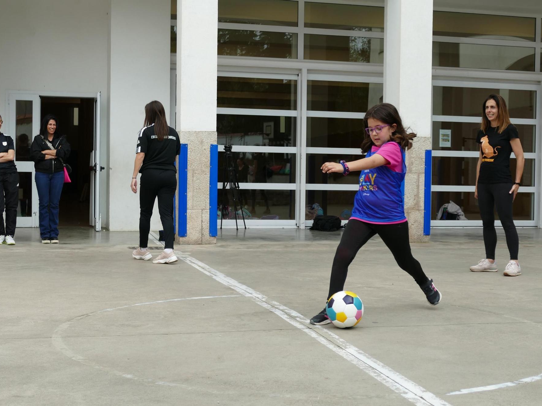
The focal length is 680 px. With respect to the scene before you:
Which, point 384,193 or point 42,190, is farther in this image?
point 42,190

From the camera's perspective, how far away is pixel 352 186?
1387 cm

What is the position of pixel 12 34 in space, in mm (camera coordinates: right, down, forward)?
(-4605, -2999, 12052)

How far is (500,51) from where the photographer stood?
14426 millimetres

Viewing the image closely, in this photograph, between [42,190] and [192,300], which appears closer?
[192,300]

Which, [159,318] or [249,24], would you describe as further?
[249,24]

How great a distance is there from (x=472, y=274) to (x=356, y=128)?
6.80 m

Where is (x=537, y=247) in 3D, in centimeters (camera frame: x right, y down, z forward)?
(411, 68, 1050)

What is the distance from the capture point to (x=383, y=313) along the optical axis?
5.36m

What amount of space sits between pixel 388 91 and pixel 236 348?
772 centimetres

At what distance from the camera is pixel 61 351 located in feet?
13.5

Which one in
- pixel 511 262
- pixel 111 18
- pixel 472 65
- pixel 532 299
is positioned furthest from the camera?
pixel 472 65

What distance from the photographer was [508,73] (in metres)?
14.4

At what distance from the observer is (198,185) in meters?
10.0

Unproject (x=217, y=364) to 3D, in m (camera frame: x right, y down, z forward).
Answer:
(-0.31, 0.93, 3.89)

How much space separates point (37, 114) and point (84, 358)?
29.9 ft

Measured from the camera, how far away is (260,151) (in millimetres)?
13405

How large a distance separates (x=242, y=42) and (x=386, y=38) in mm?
3158

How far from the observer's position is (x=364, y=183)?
16.9 ft

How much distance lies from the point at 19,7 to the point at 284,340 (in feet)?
32.7

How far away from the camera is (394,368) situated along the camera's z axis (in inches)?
150

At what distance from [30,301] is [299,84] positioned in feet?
28.8

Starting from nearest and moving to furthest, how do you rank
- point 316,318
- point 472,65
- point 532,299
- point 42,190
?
point 316,318 → point 532,299 → point 42,190 → point 472,65
